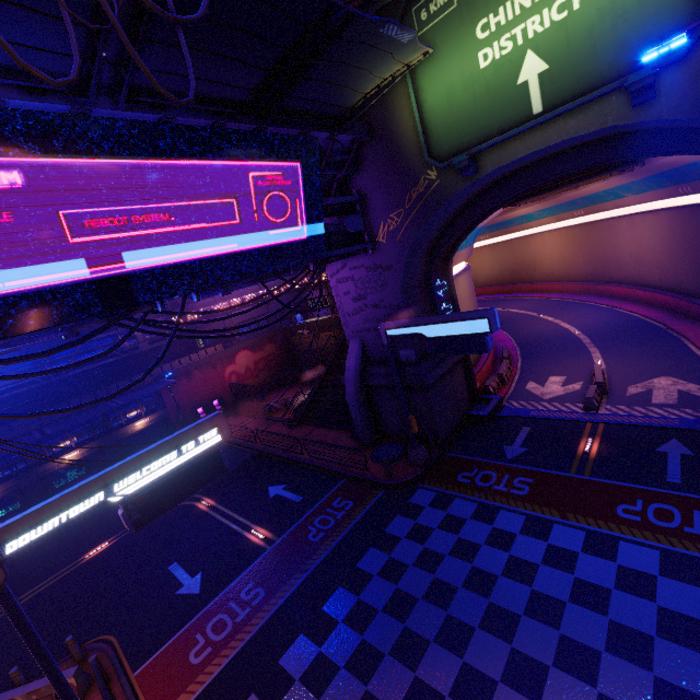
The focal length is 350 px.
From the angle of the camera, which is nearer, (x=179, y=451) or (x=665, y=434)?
(x=179, y=451)

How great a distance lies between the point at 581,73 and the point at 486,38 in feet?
10.5

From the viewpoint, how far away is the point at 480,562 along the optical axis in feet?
37.7

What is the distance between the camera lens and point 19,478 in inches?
939

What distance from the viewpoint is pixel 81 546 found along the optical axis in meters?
19.4

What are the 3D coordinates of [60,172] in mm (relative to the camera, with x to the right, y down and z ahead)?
(-6325, -3886, 7652)

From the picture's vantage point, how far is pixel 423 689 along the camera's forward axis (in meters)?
8.65

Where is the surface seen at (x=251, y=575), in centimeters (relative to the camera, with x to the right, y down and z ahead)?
(-390, 890, 1380)

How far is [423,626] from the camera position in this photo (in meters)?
10.1

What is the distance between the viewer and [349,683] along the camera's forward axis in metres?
9.25

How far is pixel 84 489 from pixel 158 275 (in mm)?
5530

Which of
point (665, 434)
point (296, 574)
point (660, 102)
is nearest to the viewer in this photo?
point (660, 102)

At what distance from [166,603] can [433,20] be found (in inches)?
919

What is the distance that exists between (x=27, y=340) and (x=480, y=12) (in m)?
16.0

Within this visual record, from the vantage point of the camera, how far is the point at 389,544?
13320 millimetres

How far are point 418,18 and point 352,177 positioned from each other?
607 cm

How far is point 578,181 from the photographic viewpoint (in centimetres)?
1583

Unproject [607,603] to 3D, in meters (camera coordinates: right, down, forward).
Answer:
(6.85, 6.73, 9.30)

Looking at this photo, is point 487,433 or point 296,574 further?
point 487,433

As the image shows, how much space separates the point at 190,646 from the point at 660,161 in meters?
31.5

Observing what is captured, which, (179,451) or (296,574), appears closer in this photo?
(179,451)

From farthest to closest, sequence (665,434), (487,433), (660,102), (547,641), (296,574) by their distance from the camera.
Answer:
(487,433) > (665,434) > (296,574) > (660,102) > (547,641)

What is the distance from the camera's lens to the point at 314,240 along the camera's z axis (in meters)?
13.8
